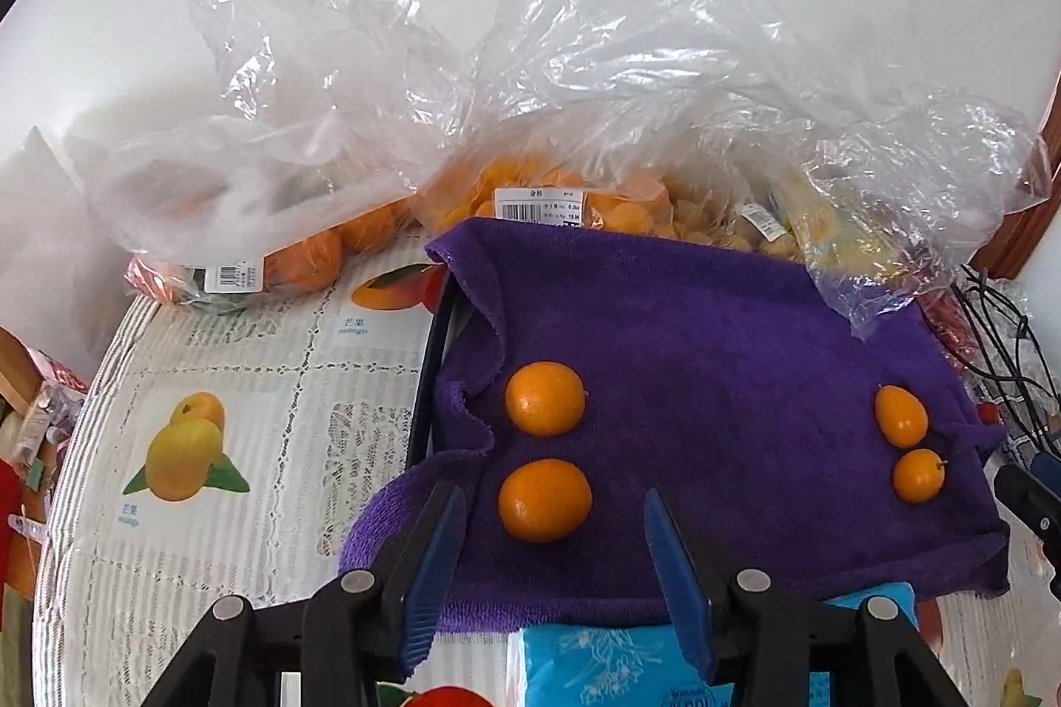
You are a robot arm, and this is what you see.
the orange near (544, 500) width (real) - 36mm.
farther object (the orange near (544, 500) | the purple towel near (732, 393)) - The purple towel.
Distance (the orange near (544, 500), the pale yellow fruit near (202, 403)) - 194mm.
